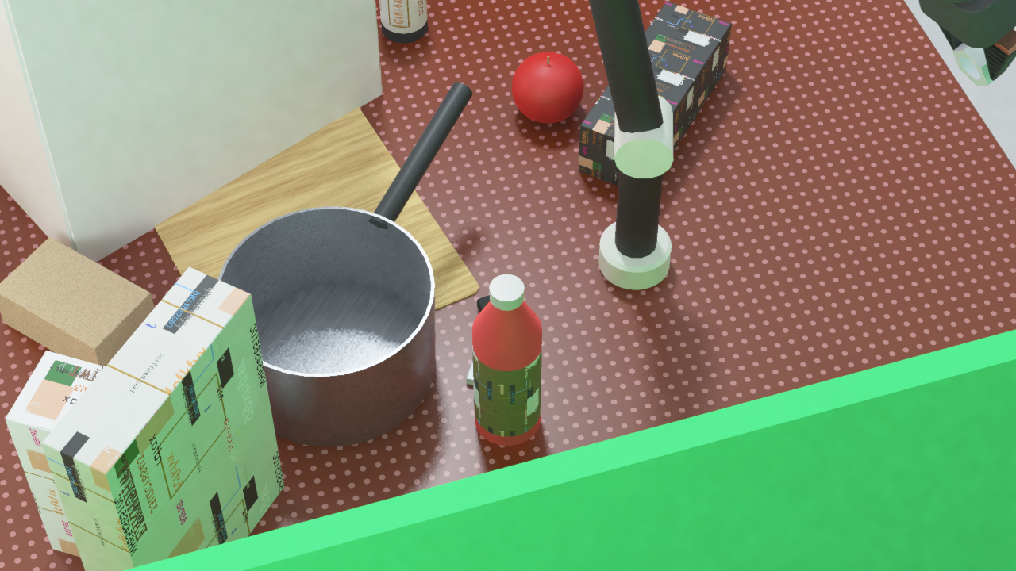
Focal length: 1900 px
<question>Is pixel (962, 21) farther from the camera than the pot at (346, 308)? Yes or no?</question>
<answer>No</answer>
<question>How far into the scene is pixel (379, 93), counting from the camera (feet)?</question>
<answer>6.7 feet</answer>
<question>camera to the box at (72, 304) distance pls
Answer in feet.</question>
<answer>5.9 feet</answer>
<question>How far does the bottle at (507, 365) sit from pixel (376, 241) (feet)?</question>
<answer>0.7 feet</answer>
